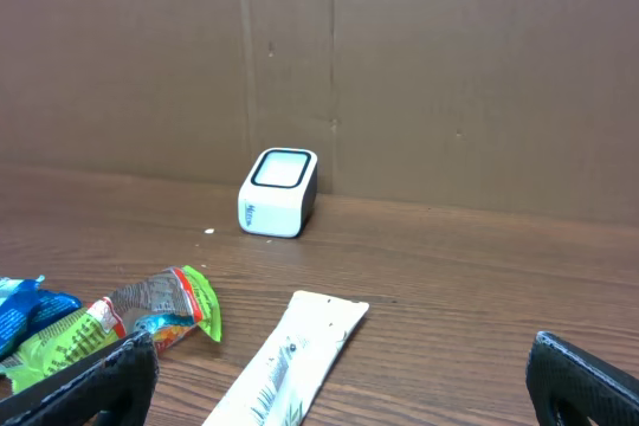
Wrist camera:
Input: how far forward along the gripper's axis is the blue packet at (13, 309) relative to the finger tips
Output: Approx. 191 mm.
Input: to reach the blue packet at (13, 309) do the jaws go right? True or false?
Output: false
